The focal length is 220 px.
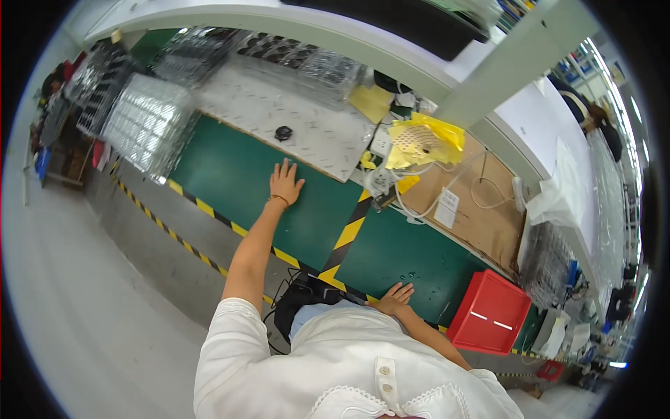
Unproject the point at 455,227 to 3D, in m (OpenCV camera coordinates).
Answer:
(0.424, 0.040, 0.638)

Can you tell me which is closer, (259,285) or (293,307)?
(259,285)

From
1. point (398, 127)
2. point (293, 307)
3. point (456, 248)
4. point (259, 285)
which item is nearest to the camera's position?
point (398, 127)

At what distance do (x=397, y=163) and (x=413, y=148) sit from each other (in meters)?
0.040

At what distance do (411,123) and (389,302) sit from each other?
1.562 ft

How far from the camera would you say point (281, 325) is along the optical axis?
551mm

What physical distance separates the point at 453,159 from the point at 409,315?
0.371 m

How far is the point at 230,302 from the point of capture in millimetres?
251

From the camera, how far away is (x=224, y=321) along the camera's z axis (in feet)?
0.700

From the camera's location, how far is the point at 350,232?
2.031 ft

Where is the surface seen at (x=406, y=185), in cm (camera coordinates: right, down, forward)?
(23.8, -9.4, 62.9)

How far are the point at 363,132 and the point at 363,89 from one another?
0.185m

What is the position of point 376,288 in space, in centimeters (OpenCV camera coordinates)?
(14.5, 22.4, 62.4)

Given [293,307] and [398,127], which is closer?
[398,127]

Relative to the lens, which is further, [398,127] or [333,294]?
[333,294]

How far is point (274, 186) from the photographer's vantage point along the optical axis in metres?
0.561

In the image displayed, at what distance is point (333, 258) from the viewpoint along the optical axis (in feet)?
2.021

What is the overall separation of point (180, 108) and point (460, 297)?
3.799ft

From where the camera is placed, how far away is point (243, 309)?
0.246m

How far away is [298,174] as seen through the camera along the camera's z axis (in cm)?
63.3

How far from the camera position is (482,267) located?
25.58 inches

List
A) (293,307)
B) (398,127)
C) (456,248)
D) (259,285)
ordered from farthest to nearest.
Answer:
(456,248), (293,307), (259,285), (398,127)

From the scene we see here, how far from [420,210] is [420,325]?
0.355 meters
